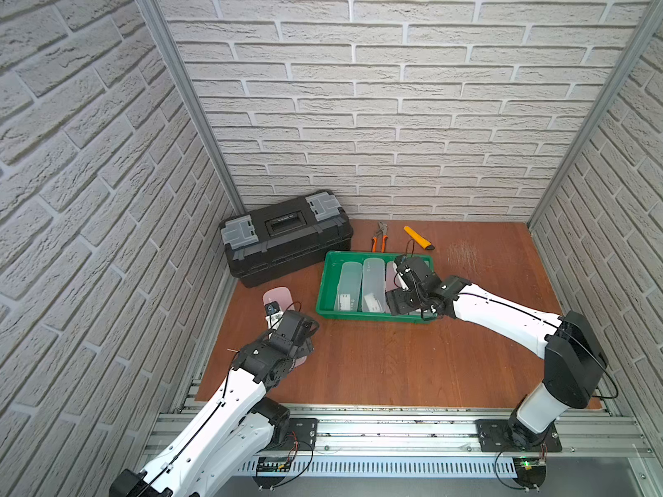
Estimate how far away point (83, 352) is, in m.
0.57
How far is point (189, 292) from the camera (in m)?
0.90
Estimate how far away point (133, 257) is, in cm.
68.1
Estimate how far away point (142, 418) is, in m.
0.73
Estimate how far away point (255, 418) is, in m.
0.64
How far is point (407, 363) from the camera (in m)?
0.88
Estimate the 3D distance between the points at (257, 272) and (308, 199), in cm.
30.9
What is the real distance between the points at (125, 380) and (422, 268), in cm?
70.8
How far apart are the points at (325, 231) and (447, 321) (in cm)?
49.1
